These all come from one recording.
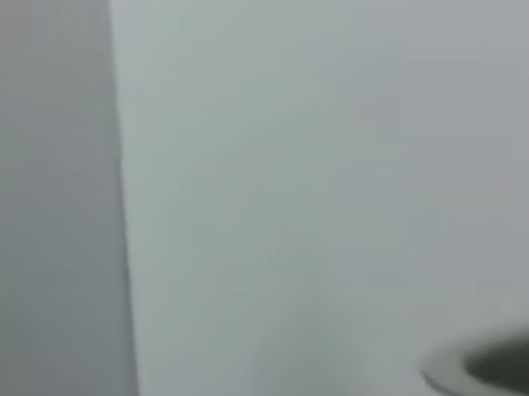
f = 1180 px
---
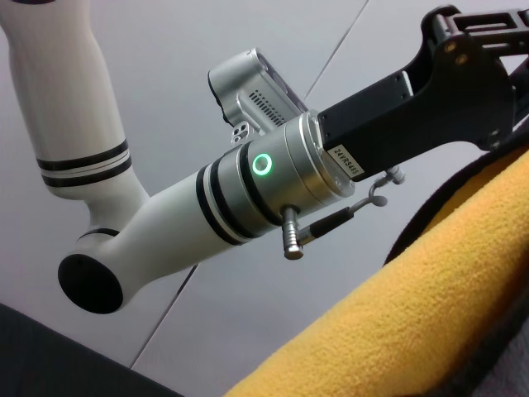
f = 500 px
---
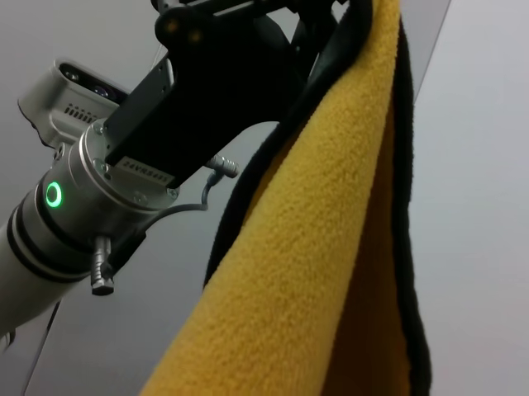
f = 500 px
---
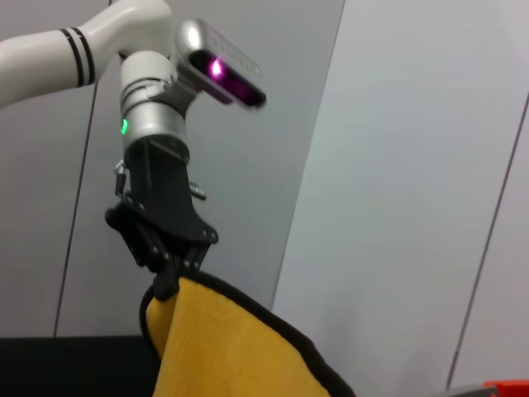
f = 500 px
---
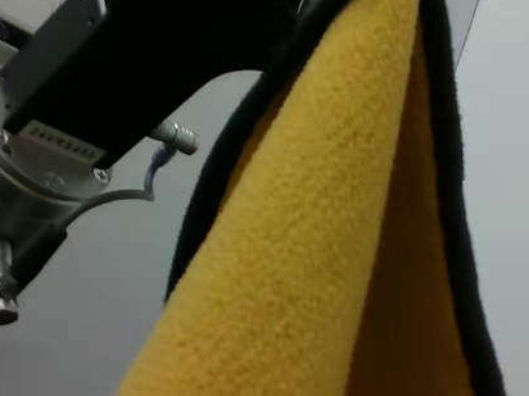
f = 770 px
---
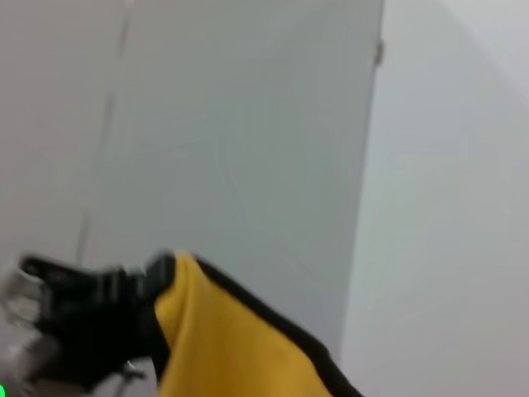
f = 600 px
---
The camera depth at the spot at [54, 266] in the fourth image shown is 75.5 centimetres.
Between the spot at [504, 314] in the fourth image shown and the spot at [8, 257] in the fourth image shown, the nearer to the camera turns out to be the spot at [504, 314] in the fourth image shown.
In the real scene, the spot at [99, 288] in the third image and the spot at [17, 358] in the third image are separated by 39.3 centimetres, point to point.
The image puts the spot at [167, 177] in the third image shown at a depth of 28.6 centimetres.
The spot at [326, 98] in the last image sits 90.9 centimetres from the camera.
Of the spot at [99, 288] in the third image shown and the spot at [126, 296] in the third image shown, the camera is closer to the spot at [99, 288] in the third image shown.
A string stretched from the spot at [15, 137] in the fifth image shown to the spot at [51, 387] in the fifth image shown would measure 41.0 centimetres.
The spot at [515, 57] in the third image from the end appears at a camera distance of 62.8 centimetres.
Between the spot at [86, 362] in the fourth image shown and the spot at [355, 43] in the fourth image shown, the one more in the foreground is the spot at [86, 362] in the fourth image shown.
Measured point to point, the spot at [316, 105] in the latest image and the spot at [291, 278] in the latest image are 26.3 centimetres apart.
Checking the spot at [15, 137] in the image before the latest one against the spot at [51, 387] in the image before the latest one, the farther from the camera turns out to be the spot at [51, 387] in the image before the latest one.
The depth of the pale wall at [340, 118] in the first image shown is 66.2 centimetres.
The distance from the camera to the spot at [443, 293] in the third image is 61.5 centimetres.
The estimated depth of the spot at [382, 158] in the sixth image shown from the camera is 87.3 centimetres.
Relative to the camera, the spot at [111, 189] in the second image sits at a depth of 32.7 centimetres.
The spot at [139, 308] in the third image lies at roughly 62.9 centimetres from the camera.
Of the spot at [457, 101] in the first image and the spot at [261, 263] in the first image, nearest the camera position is the spot at [457, 101] in the first image.
